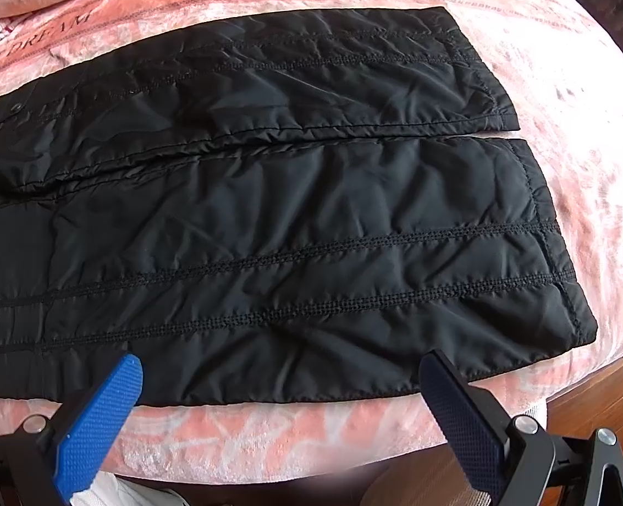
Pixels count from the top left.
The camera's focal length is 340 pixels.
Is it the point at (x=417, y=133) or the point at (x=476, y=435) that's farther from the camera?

the point at (x=417, y=133)

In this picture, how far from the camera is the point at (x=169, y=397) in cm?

~19.7 cm

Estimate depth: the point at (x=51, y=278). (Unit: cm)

~22.5 cm

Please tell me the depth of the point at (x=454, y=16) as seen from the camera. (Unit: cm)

~35.0 cm

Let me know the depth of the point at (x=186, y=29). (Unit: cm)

~30.6 cm

